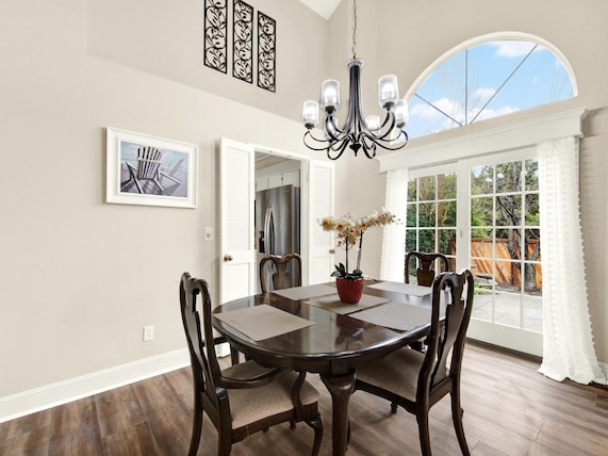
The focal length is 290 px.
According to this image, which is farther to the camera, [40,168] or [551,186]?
[551,186]

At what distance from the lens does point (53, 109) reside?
2.06 meters

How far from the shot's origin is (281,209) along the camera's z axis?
4426 millimetres

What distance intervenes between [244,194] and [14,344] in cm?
204

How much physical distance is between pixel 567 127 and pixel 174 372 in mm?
3923

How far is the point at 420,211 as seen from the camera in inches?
139

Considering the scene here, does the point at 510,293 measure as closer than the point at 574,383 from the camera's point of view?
No

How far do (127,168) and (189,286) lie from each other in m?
1.64

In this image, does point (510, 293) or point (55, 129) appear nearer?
point (55, 129)

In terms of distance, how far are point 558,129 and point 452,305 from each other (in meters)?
2.16

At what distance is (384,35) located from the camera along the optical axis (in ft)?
12.8

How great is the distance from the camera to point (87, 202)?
7.19 ft

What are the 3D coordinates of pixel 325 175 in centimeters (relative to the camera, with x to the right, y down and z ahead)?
(29, -70, 384)

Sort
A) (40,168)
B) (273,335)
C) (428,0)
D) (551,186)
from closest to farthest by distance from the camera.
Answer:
(273,335)
(40,168)
(551,186)
(428,0)

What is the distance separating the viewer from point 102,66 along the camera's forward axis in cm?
224

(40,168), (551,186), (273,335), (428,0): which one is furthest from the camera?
(428,0)

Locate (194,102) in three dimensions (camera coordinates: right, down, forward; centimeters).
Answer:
(-103, -118, 272)

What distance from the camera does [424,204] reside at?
3.48m

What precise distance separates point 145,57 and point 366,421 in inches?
134

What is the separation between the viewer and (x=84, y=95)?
2167 mm

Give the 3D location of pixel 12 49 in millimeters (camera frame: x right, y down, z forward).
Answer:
(-1946, -1191, 1937)

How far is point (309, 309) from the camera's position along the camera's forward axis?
5.62ft

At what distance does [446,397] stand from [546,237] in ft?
5.31
